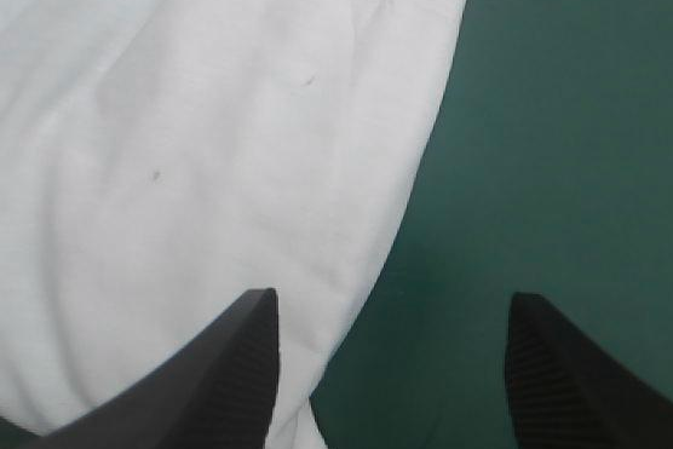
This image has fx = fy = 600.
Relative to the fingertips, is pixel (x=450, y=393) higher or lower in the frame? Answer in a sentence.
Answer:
Pixel (x=450, y=393) is lower in the frame.
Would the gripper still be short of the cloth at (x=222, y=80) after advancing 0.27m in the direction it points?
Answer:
Nope
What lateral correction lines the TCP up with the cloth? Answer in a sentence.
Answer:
It's 0.076m to the left.
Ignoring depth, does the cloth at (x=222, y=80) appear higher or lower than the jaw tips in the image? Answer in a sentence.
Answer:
In the image, the cloth at (x=222, y=80) appears higher than the jaw tips.
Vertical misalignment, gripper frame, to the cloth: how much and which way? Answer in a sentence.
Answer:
Shift 0.018m up to line up.
